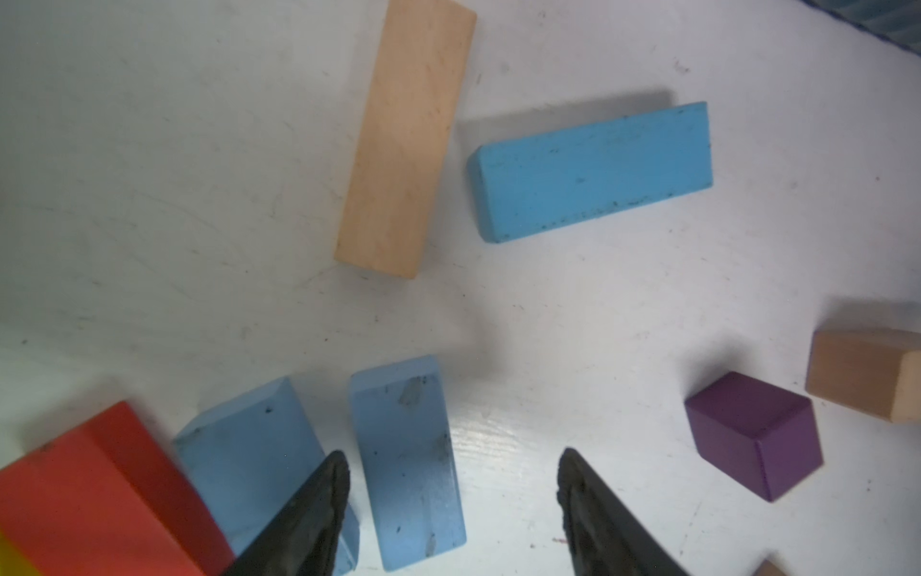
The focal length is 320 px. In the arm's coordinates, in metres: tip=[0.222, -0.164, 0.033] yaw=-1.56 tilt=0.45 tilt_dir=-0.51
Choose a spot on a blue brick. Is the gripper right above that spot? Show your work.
Blue brick: at (406, 464)
Spot straight below the gripper: (447, 443)
Gap right in the image ≈ -0.013 m
Gap up in the image ≈ -0.005 m
Image right, in the arm's axes = (cos(yaw), sin(yaw)) = (cos(-1.56), sin(-1.56)) = (0.011, -1.000)
Image up, in the arm's axes = (-sin(yaw), cos(yaw)) = (1.000, 0.011)
Move = gap right × image right + gap up × image up = -0.013 × (0.011, -1.000) + (-0.005) × (1.000, 0.011) = (-0.005, 0.013) m
New position = tip + move = (0.222, -0.164) + (-0.005, 0.013) = (0.217, -0.151) m
Length of the move = √((-0.005)² + 0.013²) = 0.014 m
Lined up (within 0.02 m)? 0.014 < 0.02, so yes
